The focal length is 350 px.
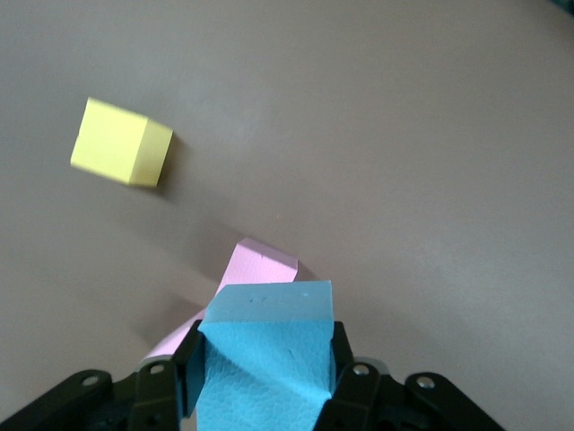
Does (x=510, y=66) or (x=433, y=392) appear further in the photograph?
(x=510, y=66)

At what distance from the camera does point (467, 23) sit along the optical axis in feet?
1.156

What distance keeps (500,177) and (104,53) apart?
1.456 feet

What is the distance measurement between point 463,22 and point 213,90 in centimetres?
26.8

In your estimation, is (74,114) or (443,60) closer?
(443,60)

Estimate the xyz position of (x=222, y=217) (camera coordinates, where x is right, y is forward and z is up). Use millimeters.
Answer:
(-73, 379, 2)

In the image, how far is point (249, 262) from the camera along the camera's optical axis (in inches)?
12.44

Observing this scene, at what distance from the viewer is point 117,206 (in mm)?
385

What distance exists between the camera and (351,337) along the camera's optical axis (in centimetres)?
37.8

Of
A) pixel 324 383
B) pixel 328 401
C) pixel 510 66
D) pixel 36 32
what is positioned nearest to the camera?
pixel 328 401

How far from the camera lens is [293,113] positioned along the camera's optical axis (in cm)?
36.8

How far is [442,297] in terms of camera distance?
37.0 cm

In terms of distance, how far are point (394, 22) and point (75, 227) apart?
410 mm

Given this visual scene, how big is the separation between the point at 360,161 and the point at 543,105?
7.67 inches

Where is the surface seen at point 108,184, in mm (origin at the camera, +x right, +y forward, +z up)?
(-201, 384, 39)

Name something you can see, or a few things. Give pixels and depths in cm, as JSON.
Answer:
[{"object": "pink block", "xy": [257, 267], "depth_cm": 31.6}, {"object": "blue block", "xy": [265, 346], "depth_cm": 13.5}]

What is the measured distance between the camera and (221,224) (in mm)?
379

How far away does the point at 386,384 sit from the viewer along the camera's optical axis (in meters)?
0.111
